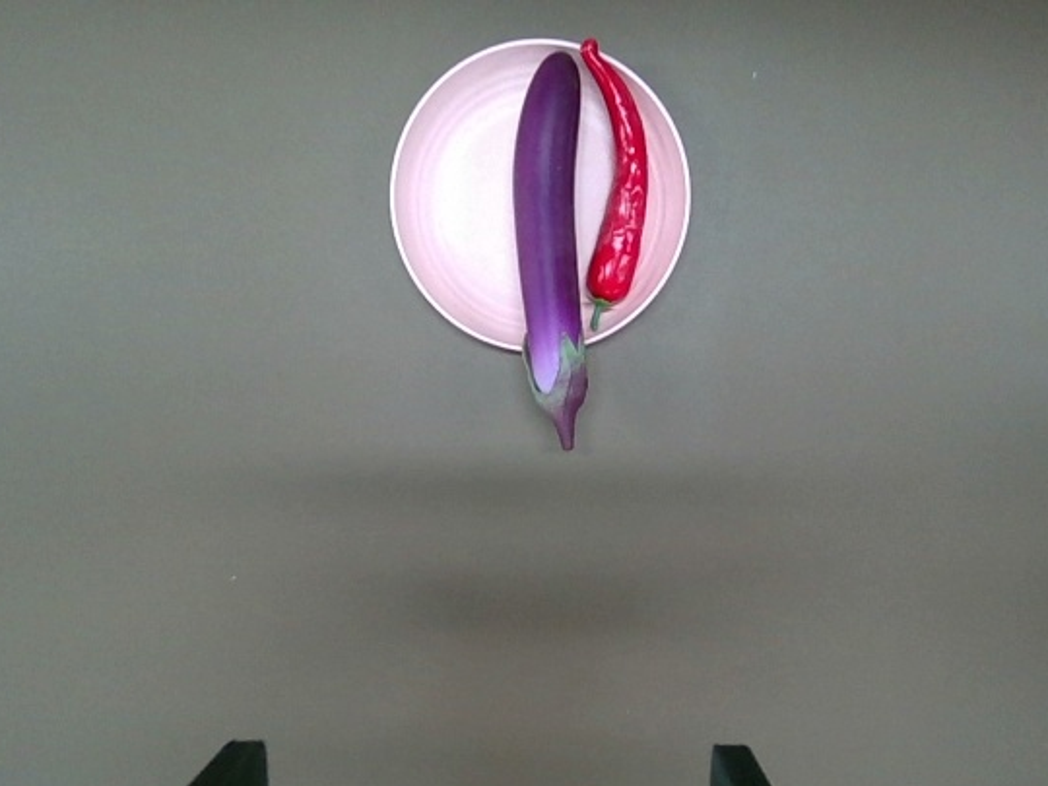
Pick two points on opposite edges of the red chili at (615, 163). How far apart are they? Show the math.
Actual span ≈ 14.6 cm
Opposite edges: (613, 66), (620, 300)
Span in the image = √((620 − 613)² + (300 − 66)²) = 234 px
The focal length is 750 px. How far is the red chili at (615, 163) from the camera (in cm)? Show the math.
Depth = focal length × actual span ÷ span in the image = 750 × 14.6 ÷ 234 = 46.8 cm
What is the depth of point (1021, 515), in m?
0.545
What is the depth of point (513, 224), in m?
0.511
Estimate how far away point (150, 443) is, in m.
0.547
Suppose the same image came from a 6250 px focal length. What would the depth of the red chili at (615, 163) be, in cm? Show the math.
Depth = focal length × actual span ÷ span in the image = 6250 × 14.6 ÷ 234 = 390.0 cm
